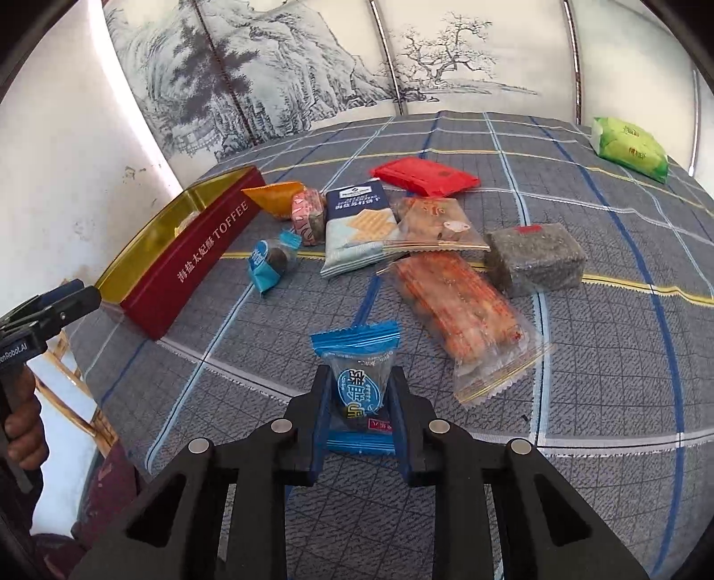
The glossy blue-wrapped sweet at (359, 379) lies at roughly 112 mm from the camera.
The surface at (249, 136) lies at roughly 752 mm from the camera.
The surface at (385, 200) lies at roughly 218 mm from the camera.
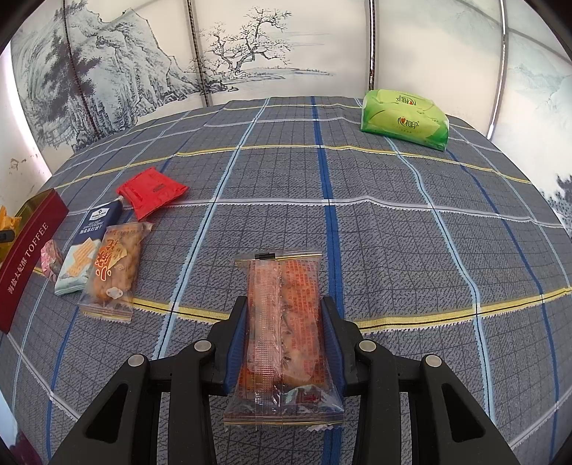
The surface at (221, 219) lies at roughly 187 mm from the camera.
The green tissue pack at (404, 118) lies at roughly 258 mm from the camera.
The navy biscuit packet at (90, 237) lies at roughly 166 mm from the camera.
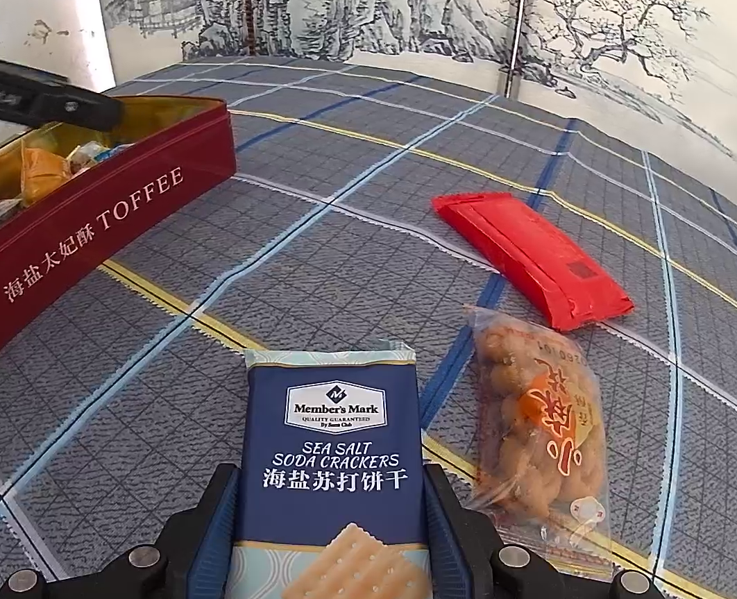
The grey plaid cloth at (327, 170) lies at roughly 277 mm from the camera.
The red packet at (531, 258) lies at roughly 196 mm from the camera.
The cracker pack at (330, 559) lies at roughly 89 mm from the camera.
